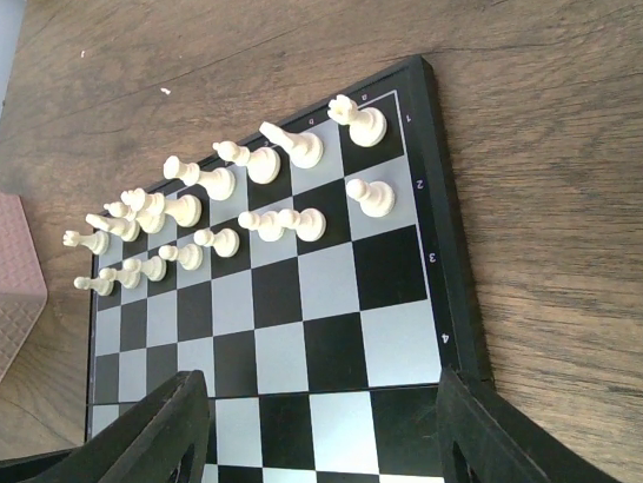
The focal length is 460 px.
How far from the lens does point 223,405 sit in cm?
24.0

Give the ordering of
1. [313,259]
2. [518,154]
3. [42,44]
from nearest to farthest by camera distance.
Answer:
[518,154], [313,259], [42,44]

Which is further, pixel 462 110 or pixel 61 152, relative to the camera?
pixel 61 152

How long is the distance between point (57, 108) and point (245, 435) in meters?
0.43

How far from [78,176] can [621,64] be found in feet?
1.40

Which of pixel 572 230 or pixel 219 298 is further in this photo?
pixel 219 298

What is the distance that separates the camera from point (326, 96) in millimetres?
256

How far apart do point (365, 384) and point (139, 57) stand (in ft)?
1.14

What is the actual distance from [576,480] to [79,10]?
0.60m

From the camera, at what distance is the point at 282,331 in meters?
0.23

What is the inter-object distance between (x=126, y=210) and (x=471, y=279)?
0.21m

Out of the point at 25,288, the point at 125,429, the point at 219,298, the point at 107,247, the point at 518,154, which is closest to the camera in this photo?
the point at 125,429

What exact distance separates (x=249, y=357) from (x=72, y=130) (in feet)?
1.14

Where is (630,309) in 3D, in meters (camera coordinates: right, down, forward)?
(0.105, 0.023, 0.157)

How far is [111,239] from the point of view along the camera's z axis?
1.104 ft

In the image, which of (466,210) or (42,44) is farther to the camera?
(42,44)

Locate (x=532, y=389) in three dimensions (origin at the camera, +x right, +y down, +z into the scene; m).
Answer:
(0.078, 0.055, 0.171)

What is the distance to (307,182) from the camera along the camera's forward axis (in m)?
0.23

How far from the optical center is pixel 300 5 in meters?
0.28

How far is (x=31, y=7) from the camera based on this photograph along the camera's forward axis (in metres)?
0.60

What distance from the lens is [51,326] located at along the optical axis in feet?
1.34

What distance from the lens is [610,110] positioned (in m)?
0.17

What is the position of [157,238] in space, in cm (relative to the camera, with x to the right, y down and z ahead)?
(-10.8, -0.2, 30.1)
